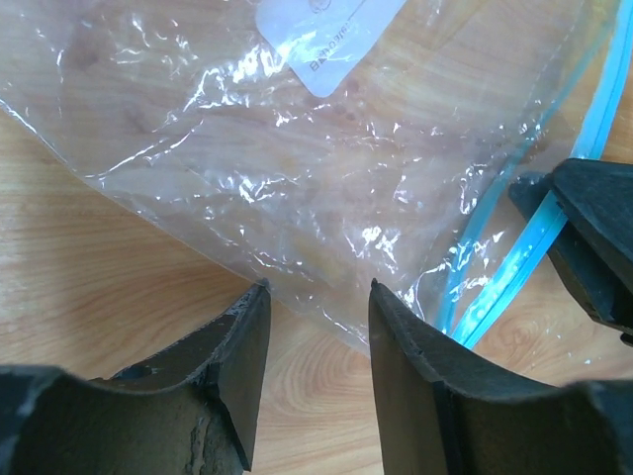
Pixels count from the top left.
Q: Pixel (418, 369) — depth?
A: 0.079 meters
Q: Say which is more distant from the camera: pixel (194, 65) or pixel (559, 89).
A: pixel (559, 89)
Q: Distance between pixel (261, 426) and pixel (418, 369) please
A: 0.102 meters
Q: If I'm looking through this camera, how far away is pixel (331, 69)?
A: 0.155 meters
